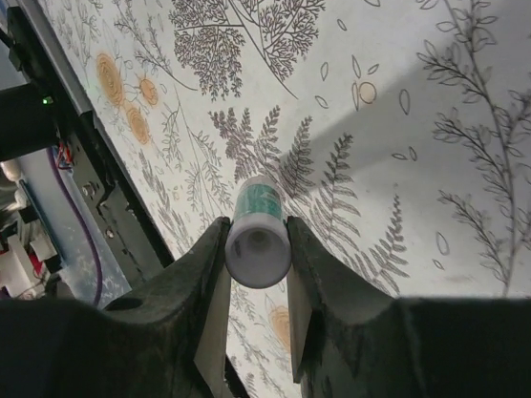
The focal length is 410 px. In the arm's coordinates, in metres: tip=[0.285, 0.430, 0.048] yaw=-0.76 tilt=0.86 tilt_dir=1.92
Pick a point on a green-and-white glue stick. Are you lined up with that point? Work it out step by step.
Green-and-white glue stick: pixel (256, 249)
Going straight down, the gripper lands at: (329, 183)
Gap right in the image ≈ 0.019 m, after correcting for the viewing angle (in raw pixels, the point is left of the landing spot)
Gap up in the image ≈ 0.012 m, after correcting for the viewing angle (in raw pixels, the point is below the landing spot)
Image right, in the arm's axes = (cos(yaw), sin(yaw)) = (cos(-0.76), sin(-0.76)) = (0.725, -0.689)
Image up, in the arm's axes = (-sin(yaw), cos(yaw)) = (0.689, 0.725)
Move = gap right · image right + gap up · image up = 0.019 · (0.725, -0.689) + 0.012 · (0.689, 0.725) = (0.022, -0.004) m
Target = tip + move = (0.285, 0.430) + (0.022, -0.004) = (0.307, 0.426) m
Distance to move = √(0.022² + (-0.004)²) = 0.022 m
Lined up (within 0.02 m)? 0.022 ≥ 0.02, so no
